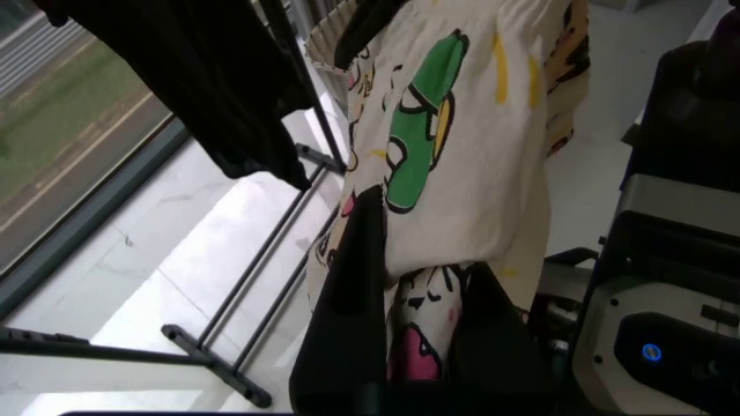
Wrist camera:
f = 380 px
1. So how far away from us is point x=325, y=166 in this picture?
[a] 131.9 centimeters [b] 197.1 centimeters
a
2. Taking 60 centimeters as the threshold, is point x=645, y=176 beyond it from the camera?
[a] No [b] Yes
a
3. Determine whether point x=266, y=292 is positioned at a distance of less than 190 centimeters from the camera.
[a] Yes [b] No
a
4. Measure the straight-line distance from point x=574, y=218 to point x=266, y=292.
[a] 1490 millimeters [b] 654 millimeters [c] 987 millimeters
c
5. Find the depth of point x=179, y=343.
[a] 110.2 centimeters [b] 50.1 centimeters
a
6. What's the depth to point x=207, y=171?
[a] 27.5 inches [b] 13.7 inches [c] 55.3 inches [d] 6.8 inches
c
